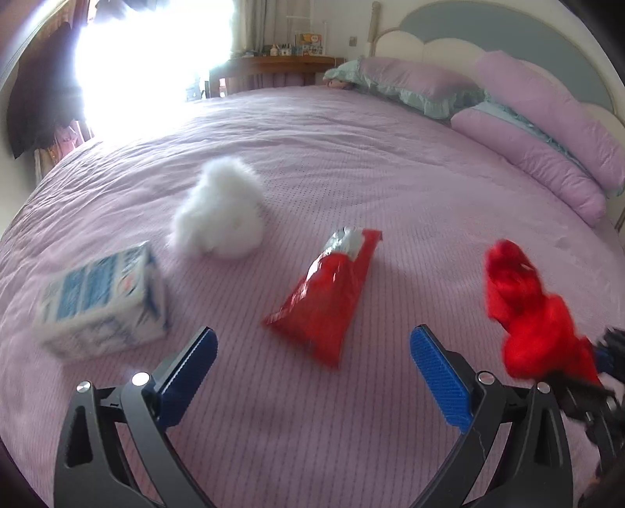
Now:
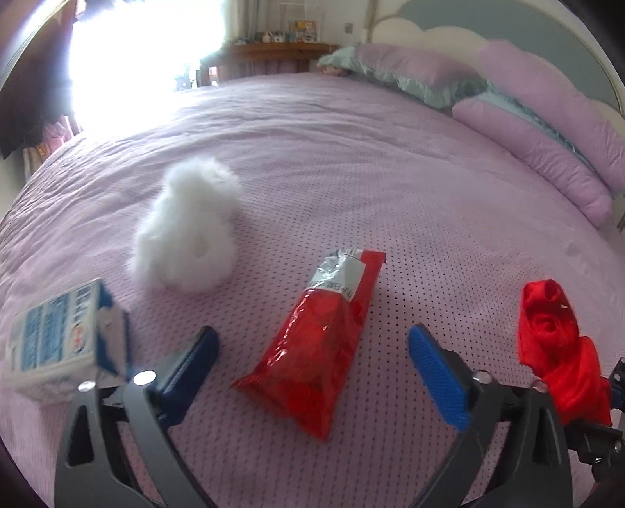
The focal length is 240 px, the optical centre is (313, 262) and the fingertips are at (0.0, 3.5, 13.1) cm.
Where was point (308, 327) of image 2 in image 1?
[321, 276]
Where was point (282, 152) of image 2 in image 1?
[295, 158]
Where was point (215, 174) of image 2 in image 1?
[244, 171]
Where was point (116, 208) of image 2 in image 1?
[146, 200]
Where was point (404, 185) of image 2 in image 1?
[402, 186]
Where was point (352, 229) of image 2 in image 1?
[355, 218]
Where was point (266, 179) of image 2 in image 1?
[282, 179]
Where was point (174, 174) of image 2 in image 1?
[212, 167]
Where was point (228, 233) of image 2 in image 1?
[257, 214]
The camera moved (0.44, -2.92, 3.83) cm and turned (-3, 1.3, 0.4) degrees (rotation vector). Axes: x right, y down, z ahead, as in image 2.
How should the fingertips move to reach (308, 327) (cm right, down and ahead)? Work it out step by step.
In image 1: (321, 276)
Lens distortion: small
Corrected for the turn = (321, 276) rotated by (3, -1.3, -0.4) degrees = (316, 263)
Disparity in y = 263 - 327 = -64 px
Pixels from centre = 263 - 262 = 1 px
Depth = (focal length × move down - pixels from centre × move ahead) / disparity = (240 × (-2.92) - 1 × 3.83) / (-64) = (-700.8 - 3.83) / (-64) = -704.63 / (-64) = 11.0 cm
Right of the camera = (x - centre x) × depth / focal length = (308 - 313) × 11.0 / 240 = -0.2 cm
Down from the camera = (y - centre y) × depth / focal length = (327 - 262) × 11.0 / 240 = 3.0 cm
From the fingertips = (right, down, depth) - fingertips = (-0.2, 3.0, 11.0) - (0.0, 3.5, 13.1) = (-0.2, -0.5, -2.1) cm
Between the fingers? yes
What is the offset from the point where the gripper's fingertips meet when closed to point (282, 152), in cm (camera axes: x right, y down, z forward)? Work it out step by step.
In image 1: (295, 158)
Lens distortion: small
Corrected for the turn = (295, 158) rotated by (3, -1.3, -0.4) degrees = (288, 143)
Disparity in y = 143 - 152 = -9 px, too small to triangulate
Estimated depth ≈ 27.7 cm
Right of the camera ≈ -3.9 cm
Down from the camera ≈ -13.8 cm
From the fingertips = (right, down, depth) - fingertips = (-3.9, -13.8, 27.7) - (0.0, 3.5, 13.1) = (-3.9, -17.3, 14.6) cm
Between the fingers? no
